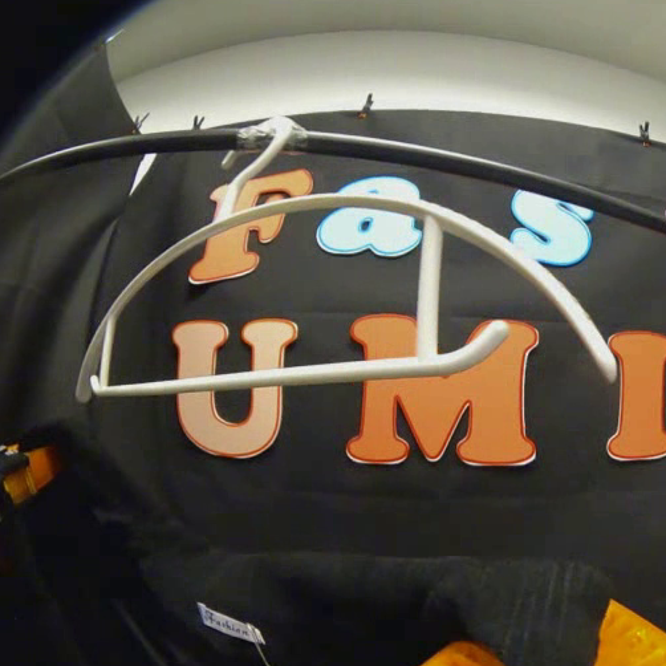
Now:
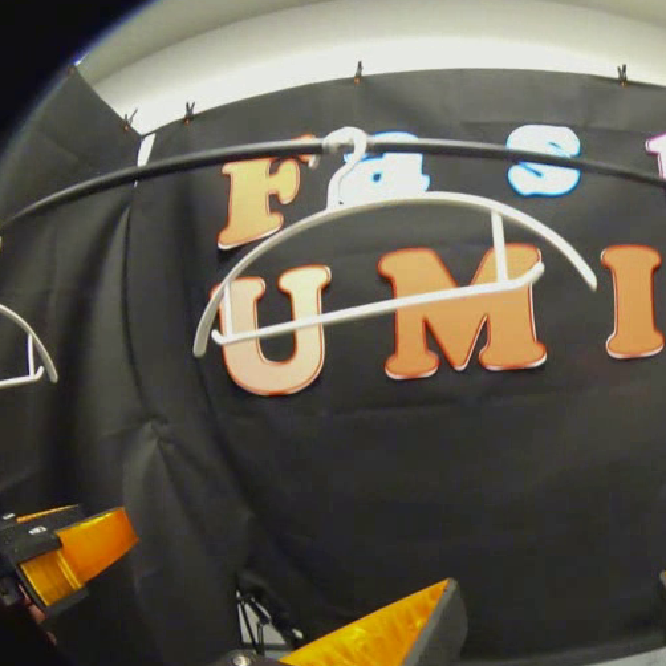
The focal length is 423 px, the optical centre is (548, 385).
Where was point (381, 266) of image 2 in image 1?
[354, 329]
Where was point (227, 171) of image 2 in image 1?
[215, 197]
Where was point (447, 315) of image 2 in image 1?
[424, 396]
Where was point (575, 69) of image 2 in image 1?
[594, 124]
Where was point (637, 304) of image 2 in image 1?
[645, 400]
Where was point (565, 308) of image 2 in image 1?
[563, 402]
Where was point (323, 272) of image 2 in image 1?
[289, 328]
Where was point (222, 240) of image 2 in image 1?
[194, 275]
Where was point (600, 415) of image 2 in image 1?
[593, 524]
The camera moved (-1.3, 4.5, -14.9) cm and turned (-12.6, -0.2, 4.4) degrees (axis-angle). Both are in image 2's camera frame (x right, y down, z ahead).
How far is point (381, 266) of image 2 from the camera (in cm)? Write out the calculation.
Match in image 1: (354, 329)
Lens distortion: too large to triangulate
Depth by eye ≈ 89.7 cm
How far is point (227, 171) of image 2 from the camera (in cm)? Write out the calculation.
Match in image 1: (215, 197)
Lens distortion: too large to triangulate
Depth by eye ≈ 74.3 cm
